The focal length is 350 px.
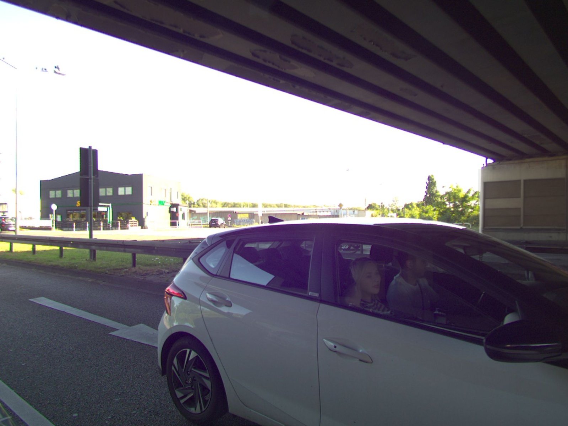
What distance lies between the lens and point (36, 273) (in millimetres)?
9103

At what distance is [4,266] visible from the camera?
10693 millimetres

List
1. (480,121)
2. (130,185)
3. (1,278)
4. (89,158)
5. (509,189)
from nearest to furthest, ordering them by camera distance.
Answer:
(1,278), (89,158), (480,121), (509,189), (130,185)

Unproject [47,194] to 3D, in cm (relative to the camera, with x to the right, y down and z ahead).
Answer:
(-3536, -272, 5016)

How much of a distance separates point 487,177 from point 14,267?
2433 cm

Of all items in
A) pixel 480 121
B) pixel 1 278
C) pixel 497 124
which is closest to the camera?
pixel 1 278

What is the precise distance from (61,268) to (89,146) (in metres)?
3.85

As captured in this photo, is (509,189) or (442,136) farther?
(509,189)

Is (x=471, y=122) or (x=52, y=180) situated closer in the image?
(x=471, y=122)

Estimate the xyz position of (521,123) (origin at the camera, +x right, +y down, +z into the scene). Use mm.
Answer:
(9241, -3421, 14639)

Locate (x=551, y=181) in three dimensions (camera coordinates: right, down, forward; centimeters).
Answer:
(1462, -168, 2070)

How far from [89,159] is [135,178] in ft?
127

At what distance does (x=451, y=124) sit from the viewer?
14601mm

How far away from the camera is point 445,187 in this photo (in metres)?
53.6

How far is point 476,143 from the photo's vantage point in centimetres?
2010

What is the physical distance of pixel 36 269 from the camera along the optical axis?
32.0 ft

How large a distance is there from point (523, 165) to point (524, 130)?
643 centimetres

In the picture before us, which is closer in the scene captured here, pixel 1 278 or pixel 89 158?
pixel 1 278

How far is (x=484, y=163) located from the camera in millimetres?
22857

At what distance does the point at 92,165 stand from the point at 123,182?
39.7m

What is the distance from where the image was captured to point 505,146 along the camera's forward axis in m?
20.5

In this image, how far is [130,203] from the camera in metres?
46.7

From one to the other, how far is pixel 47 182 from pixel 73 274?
5157cm
